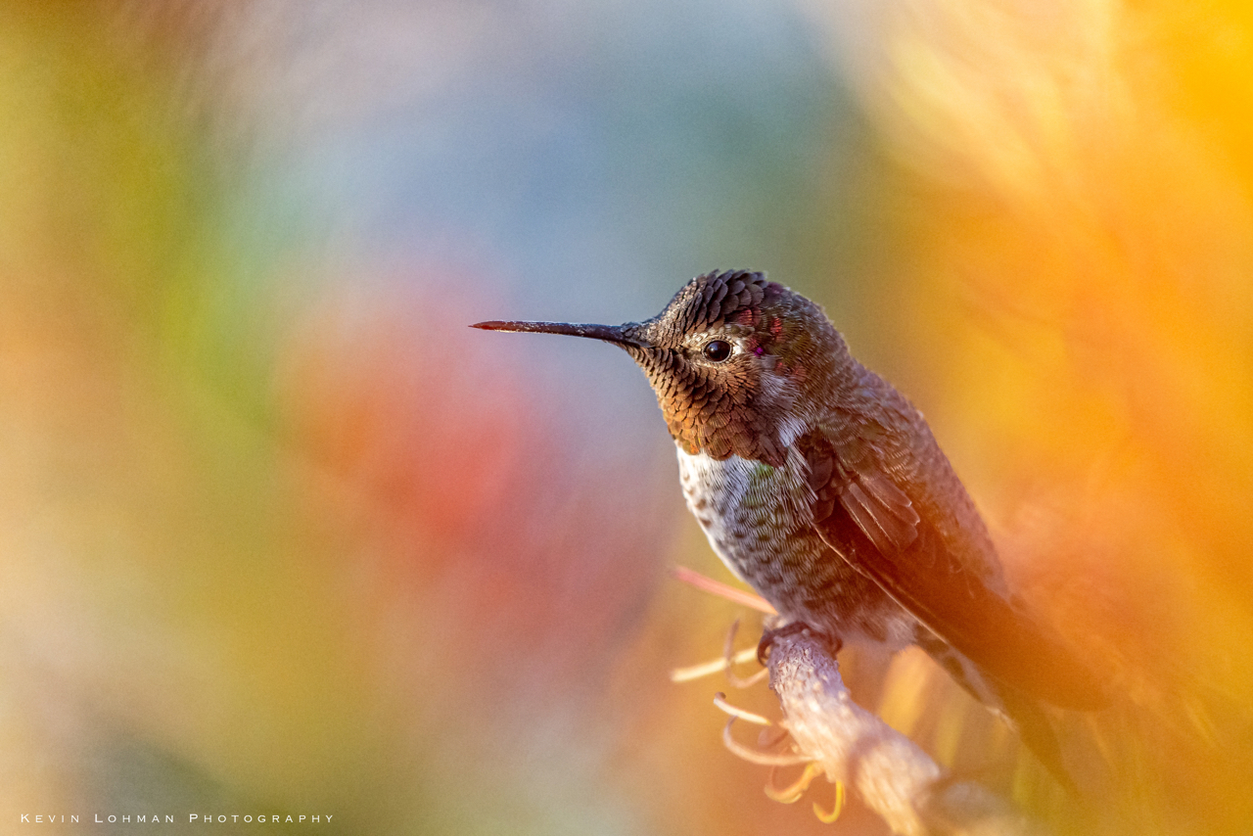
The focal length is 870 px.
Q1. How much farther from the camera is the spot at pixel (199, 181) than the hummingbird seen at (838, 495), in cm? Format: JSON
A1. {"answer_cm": 3}

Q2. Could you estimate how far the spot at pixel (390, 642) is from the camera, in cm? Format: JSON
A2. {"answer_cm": 13}

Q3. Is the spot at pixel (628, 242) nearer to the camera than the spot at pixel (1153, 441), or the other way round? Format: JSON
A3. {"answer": "spot at pixel (1153, 441)"}

